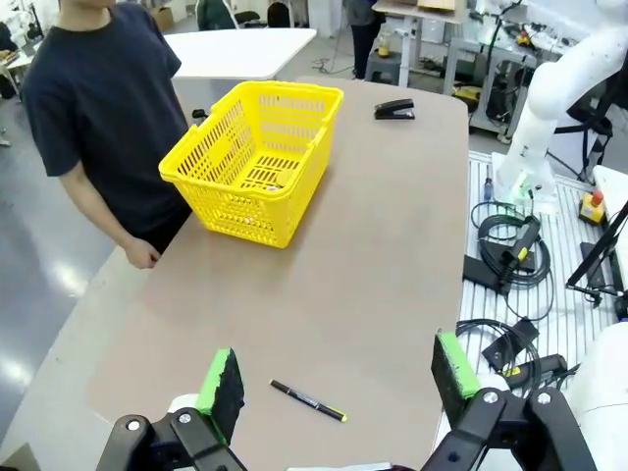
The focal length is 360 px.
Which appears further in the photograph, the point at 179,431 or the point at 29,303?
the point at 29,303

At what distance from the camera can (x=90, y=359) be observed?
1456 millimetres

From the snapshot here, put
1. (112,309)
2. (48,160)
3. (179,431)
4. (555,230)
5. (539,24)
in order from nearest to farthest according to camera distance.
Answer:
(179,431) < (48,160) < (555,230) < (112,309) < (539,24)

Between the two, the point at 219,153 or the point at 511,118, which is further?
the point at 511,118

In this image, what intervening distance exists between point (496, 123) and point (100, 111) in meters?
2.407

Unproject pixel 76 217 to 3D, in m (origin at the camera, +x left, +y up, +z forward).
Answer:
(1.674, 0.150, 2.139)

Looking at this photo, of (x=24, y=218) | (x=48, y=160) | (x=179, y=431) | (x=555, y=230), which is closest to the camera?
(x=179, y=431)

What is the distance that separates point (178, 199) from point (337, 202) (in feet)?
1.486

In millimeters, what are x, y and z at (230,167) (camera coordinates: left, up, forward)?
(187, 163, 788)

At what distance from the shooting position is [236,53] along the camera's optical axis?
1.401m

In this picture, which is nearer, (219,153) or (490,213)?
(219,153)

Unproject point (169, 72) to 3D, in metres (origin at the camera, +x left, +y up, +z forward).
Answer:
(0.360, 0.421, 0.782)

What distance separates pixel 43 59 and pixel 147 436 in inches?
30.60

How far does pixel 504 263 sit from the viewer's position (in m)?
0.795

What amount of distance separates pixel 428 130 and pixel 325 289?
0.582 m

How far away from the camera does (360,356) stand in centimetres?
55.7

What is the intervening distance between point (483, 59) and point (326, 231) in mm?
2519

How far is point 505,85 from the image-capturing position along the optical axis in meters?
2.296

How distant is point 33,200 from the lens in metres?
2.306

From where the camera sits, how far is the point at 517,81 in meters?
2.138

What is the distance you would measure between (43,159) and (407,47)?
2208 mm

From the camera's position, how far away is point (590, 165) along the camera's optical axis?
1779 mm

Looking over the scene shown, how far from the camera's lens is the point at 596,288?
2.200 ft
